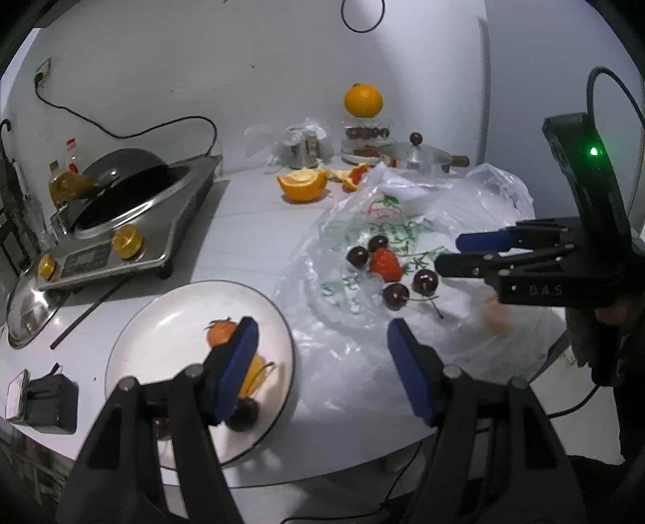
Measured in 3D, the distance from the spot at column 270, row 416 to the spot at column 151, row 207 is 33 cm.
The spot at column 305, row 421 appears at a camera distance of 16 cm.
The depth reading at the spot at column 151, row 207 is 30 cm.
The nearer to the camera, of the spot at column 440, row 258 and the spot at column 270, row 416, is the spot at column 270, row 416.
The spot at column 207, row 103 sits 51 cm from the camera.
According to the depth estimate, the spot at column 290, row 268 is 28 cm from the camera.
